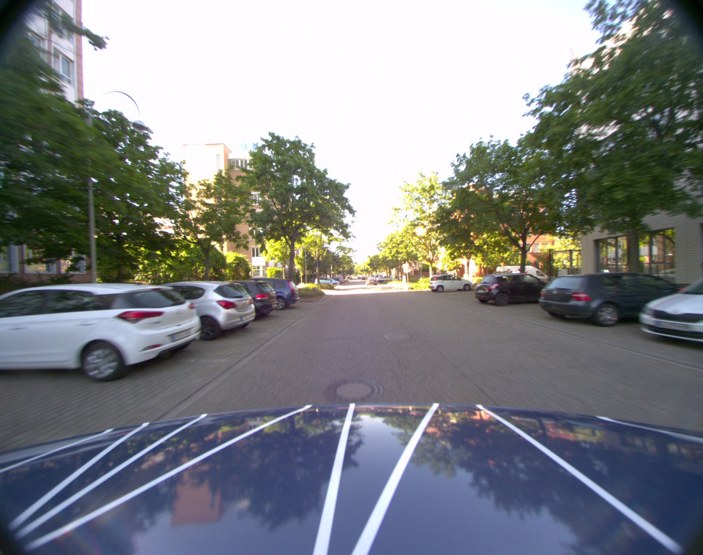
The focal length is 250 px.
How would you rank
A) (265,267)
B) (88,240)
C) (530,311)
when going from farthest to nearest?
(265,267), (530,311), (88,240)

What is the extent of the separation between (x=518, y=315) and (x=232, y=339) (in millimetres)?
10556

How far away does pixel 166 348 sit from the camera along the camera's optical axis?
14.0ft

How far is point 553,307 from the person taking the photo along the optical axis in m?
7.42

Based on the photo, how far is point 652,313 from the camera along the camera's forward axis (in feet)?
17.5

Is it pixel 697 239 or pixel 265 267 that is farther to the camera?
pixel 265 267

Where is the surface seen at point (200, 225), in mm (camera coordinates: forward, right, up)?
(15669, -9646, 3480)

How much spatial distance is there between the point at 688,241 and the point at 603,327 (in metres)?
13.5

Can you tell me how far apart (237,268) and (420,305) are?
35.2 meters

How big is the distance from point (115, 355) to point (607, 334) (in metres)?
10.6

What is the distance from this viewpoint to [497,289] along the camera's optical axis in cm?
1114

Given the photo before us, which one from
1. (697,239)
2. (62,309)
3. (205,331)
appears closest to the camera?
(62,309)

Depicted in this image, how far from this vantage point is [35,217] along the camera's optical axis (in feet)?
29.9

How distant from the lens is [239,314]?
6.74 meters

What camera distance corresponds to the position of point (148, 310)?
442 cm

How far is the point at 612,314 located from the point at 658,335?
5.79 ft

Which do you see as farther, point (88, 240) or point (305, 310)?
point (305, 310)

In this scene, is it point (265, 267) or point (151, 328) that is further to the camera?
point (265, 267)

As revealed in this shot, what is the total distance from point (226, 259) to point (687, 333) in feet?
118

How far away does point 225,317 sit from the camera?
6.17m

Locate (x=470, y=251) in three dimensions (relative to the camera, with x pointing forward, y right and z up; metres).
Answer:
(27.73, 13.24, 3.29)

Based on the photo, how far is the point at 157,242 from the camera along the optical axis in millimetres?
14312

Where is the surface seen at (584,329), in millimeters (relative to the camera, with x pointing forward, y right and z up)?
(7211, 6779, -1440)
